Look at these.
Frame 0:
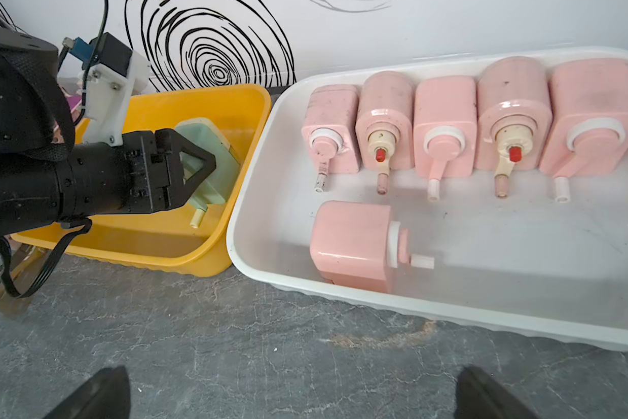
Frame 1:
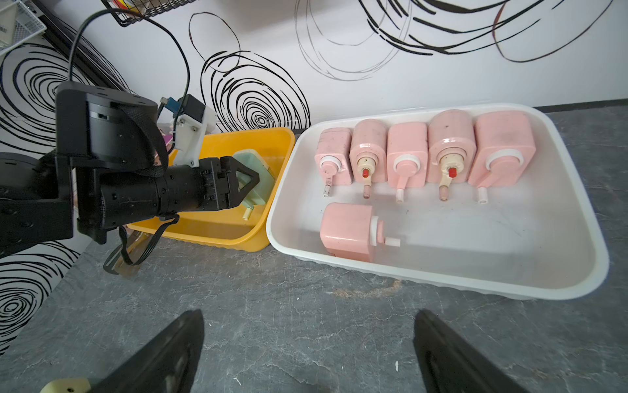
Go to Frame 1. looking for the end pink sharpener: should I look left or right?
right

